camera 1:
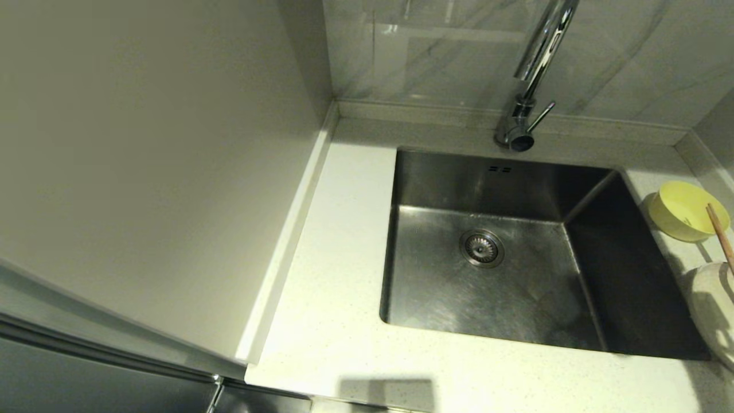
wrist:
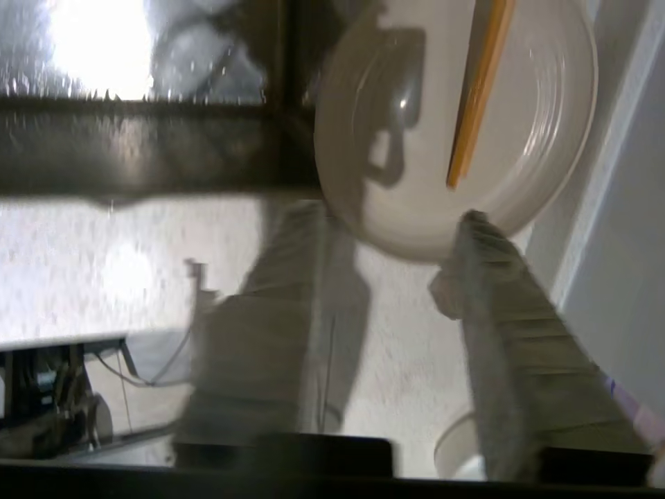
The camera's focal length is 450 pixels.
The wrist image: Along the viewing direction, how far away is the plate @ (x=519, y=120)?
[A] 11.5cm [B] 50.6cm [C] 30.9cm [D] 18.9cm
C
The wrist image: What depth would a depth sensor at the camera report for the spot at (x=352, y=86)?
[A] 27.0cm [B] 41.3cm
A
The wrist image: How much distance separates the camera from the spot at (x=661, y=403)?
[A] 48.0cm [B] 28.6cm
B
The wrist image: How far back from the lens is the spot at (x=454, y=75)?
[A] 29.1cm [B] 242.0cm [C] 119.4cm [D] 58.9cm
A
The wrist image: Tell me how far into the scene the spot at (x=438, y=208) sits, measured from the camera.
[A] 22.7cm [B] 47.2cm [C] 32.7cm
C
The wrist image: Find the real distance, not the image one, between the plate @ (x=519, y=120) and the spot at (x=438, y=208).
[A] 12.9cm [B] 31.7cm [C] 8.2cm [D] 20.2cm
C
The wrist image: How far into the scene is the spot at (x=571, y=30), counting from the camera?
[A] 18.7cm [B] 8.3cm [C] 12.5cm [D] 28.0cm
D
